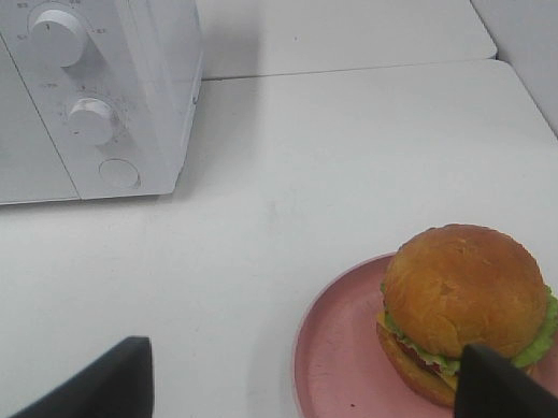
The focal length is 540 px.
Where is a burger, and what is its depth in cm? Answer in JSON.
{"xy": [461, 285], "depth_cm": 32.3}
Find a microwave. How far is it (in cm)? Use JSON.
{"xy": [84, 86], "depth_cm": 43.4}
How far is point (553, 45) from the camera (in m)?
0.564
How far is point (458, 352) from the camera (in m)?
0.327
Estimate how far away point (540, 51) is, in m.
0.592
